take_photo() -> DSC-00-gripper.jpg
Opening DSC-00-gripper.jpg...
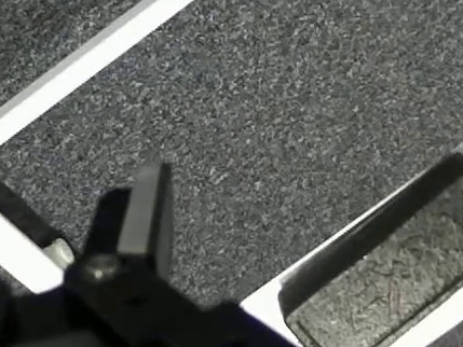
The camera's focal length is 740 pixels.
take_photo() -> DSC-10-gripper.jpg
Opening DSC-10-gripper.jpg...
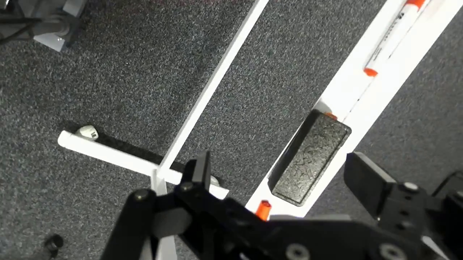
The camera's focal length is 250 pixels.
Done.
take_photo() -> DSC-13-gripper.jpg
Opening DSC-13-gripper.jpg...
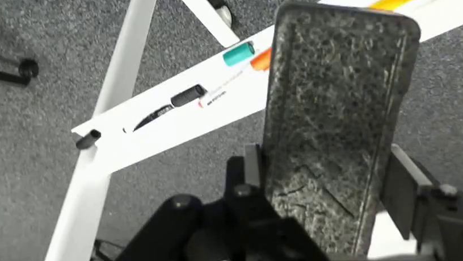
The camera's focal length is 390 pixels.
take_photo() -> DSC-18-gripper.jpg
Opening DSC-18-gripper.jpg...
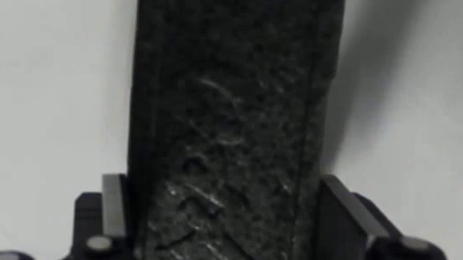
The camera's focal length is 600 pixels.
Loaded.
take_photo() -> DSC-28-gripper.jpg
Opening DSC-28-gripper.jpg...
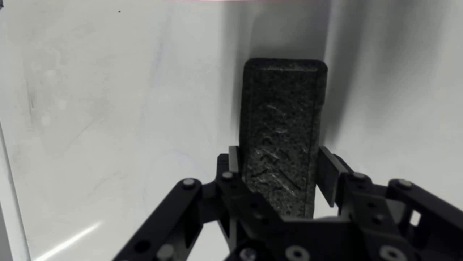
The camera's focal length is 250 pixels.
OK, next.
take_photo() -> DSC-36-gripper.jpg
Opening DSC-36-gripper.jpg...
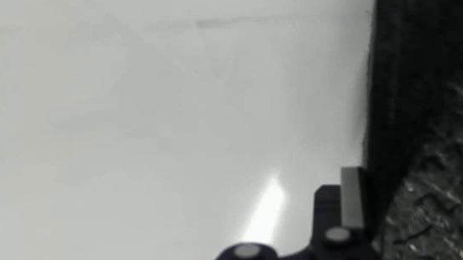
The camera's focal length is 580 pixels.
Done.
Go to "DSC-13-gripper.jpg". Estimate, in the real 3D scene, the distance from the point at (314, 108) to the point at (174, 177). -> 2.061 m.
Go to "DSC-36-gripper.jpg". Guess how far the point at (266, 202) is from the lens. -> 0.185 m.
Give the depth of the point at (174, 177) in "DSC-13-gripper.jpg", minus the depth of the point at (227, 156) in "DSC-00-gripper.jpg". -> 0.863 m.
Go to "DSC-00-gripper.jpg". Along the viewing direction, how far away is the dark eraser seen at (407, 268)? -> 0.378 m.
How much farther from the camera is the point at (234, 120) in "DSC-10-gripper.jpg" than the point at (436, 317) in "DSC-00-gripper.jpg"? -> 0.784 m.
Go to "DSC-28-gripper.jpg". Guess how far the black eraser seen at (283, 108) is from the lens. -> 0.152 m.
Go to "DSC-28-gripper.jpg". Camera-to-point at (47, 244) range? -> 0.231 m.
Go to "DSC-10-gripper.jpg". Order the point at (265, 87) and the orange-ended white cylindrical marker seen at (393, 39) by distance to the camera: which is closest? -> The orange-ended white cylindrical marker seen at (393, 39).
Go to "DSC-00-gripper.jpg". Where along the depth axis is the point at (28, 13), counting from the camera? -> 1.075 m.
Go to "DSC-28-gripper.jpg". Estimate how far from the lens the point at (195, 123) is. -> 0.189 m.
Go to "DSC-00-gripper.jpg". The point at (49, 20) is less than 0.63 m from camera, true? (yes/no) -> No.
